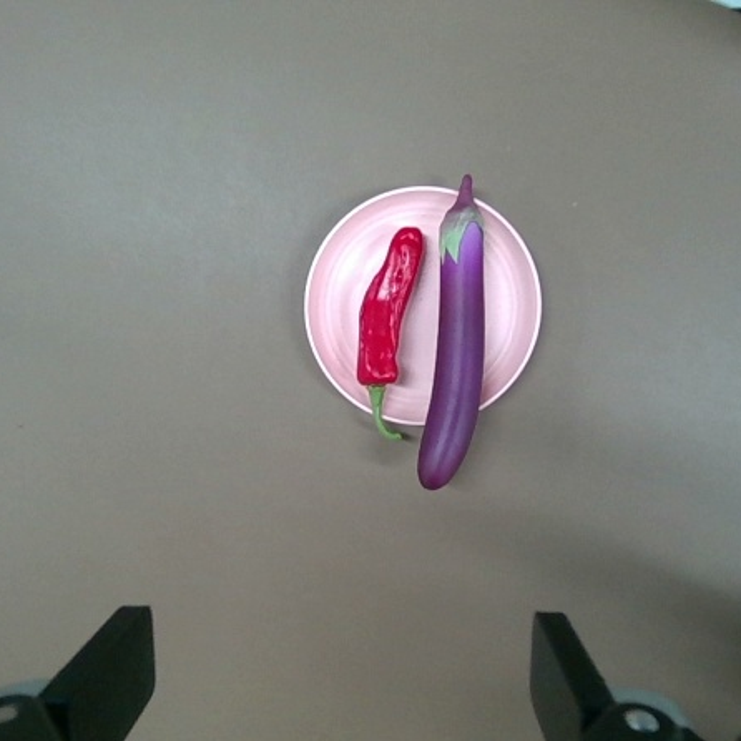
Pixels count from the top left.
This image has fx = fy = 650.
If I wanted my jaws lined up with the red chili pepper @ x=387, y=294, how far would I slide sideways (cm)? right 1.3 centimetres
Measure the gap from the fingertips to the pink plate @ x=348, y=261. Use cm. approximately 43.5 centimetres
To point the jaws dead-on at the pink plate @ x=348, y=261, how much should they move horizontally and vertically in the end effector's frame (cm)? left 2.2 centimetres; up 15.2 centimetres
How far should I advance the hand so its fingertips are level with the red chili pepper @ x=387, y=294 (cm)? approximately 37.5 centimetres
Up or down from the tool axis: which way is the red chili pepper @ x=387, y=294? up
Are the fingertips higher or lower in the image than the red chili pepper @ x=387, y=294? lower
